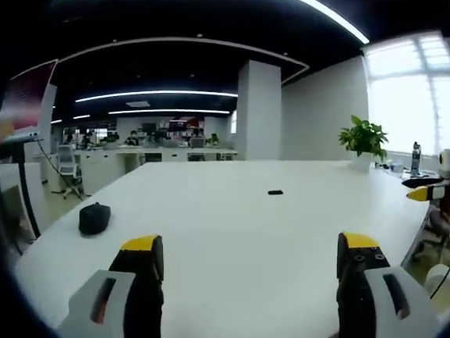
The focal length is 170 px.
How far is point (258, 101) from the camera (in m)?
2.96
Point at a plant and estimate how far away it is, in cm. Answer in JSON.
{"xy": [365, 137], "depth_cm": 85.9}
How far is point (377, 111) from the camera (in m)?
1.85
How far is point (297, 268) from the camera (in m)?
0.15
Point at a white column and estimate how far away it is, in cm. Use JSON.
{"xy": [259, 81], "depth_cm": 292.4}
